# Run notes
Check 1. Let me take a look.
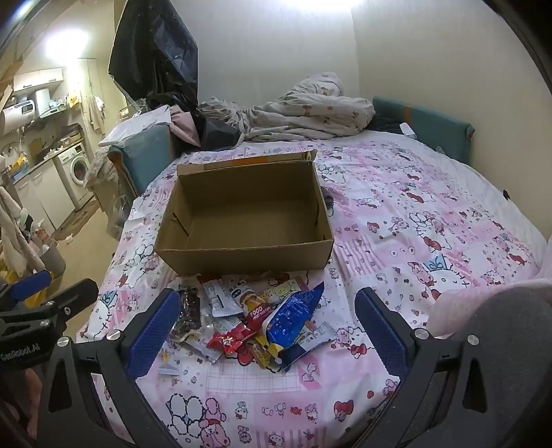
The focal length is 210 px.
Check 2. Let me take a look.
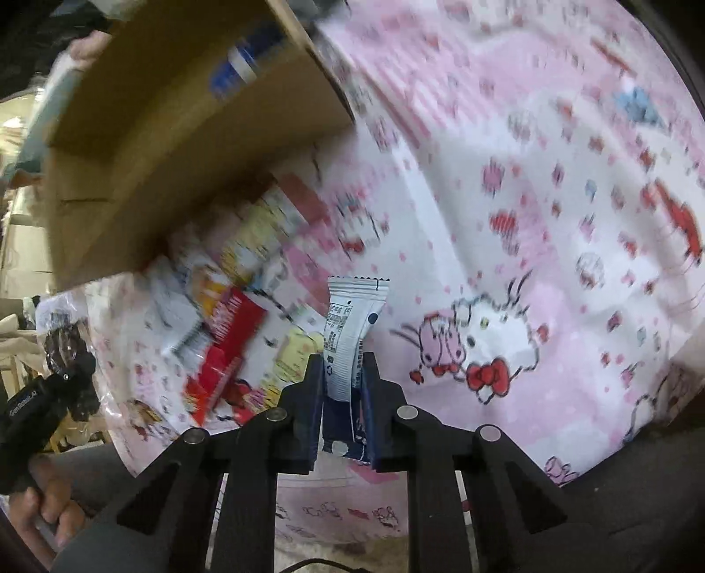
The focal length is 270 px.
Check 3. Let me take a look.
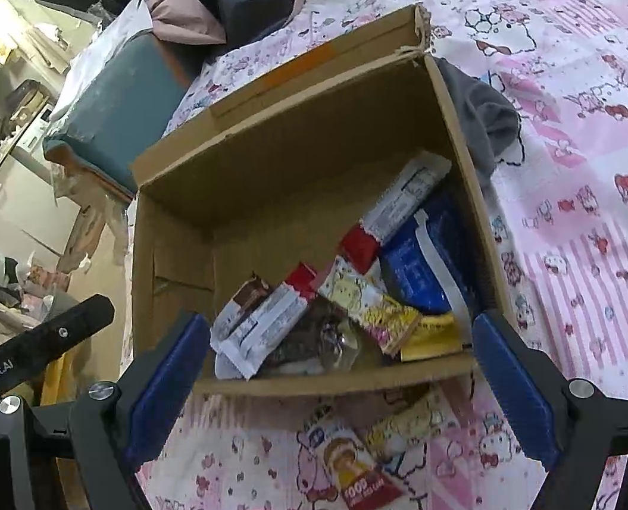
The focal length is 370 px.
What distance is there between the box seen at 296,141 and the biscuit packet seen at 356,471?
Straight line: 10 inches.

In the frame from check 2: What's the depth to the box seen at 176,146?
I'd say 3 inches.

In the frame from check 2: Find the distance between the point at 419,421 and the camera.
Around 3 inches.

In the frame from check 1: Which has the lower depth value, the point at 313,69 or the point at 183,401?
That would be the point at 183,401.

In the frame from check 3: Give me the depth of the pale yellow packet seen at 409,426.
The camera is 9 inches from the pale yellow packet seen at 409,426.

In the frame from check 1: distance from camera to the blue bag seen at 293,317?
10 inches.

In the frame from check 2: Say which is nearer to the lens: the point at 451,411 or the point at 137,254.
Pretty sure it's the point at 451,411.

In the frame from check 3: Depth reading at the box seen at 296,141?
Around 11 inches.

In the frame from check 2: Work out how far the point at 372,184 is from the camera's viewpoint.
Depth: 6 inches.

